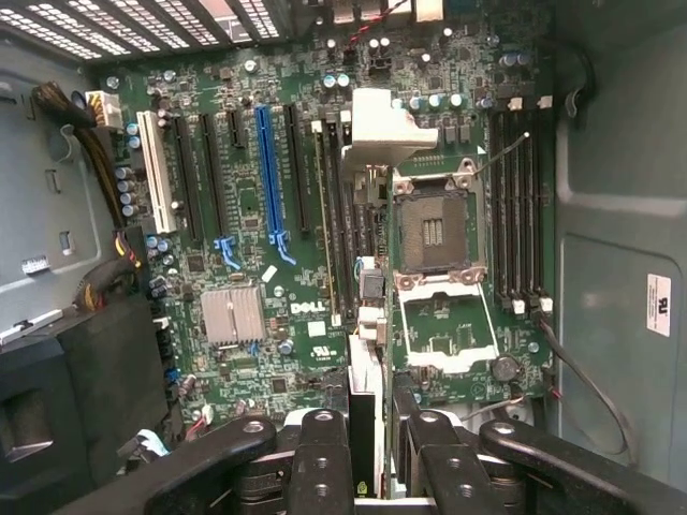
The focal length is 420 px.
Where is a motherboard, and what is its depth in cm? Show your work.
Pixel: (273, 254)
Edge pixels: (146, 233), (552, 193)
Span in pixels = √((552 - 146)² + (233 - 193)²) = 408 px
Physical span ≈ 30.5 cm
Depth = focal length · physical span / span in pixels = 420 · 30.5 / 408 = 31.4 cm
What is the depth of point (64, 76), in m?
0.277
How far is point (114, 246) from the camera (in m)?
0.315
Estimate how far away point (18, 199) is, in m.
0.230
